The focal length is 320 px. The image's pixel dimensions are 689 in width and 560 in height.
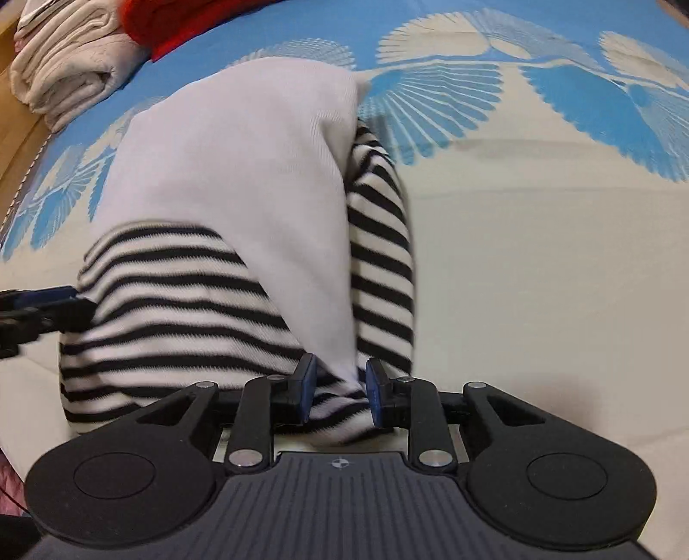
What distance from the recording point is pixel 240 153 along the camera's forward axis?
0.169 metres

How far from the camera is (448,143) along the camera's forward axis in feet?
0.742

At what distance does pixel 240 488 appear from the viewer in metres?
0.047

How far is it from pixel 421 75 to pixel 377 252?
22.2 centimetres

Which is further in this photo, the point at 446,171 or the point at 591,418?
the point at 446,171

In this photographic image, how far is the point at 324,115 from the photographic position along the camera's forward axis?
17.7 centimetres

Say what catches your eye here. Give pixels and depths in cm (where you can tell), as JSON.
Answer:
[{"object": "garment", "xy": [241, 172], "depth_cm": 16.7}, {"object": "blanket", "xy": [64, 64]}]

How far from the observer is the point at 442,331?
0.175m

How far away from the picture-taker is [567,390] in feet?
0.459

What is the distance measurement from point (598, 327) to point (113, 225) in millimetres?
308

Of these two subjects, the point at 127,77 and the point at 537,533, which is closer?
the point at 537,533

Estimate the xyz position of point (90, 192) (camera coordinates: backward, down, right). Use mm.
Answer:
(-395, -161, -419)

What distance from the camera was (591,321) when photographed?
0.149 meters

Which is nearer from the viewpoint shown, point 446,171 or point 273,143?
point 273,143

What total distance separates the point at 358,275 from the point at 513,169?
14.2cm

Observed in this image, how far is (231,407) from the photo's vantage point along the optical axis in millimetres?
86

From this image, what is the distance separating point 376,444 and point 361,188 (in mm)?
148

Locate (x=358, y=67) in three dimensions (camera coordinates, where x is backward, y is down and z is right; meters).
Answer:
(-0.303, -0.250, 0.017)
